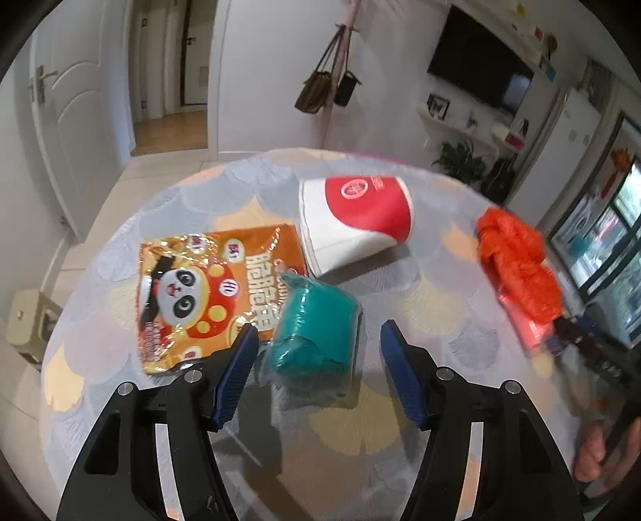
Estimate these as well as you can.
What is the depth value of the desk at 433,305?
Answer: Roughly 17.4 cm
Need the closer of the surface at 391,68 and the surface at 244,354 to the camera.
Answer: The surface at 244,354
distance camera the surface at 273,207
Answer: Roughly 20.0 cm
